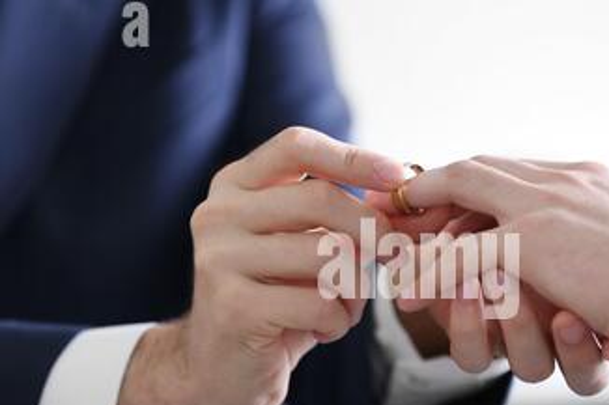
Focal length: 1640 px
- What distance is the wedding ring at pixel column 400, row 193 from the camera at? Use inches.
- 26.2 inches
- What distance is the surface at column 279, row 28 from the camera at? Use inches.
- 34.5 inches
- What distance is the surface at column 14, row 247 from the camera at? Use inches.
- 32.7 inches
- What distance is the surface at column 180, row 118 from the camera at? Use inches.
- 33.4 inches
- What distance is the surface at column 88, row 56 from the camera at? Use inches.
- 32.2 inches
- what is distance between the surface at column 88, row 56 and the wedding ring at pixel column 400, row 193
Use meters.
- 0.234 meters
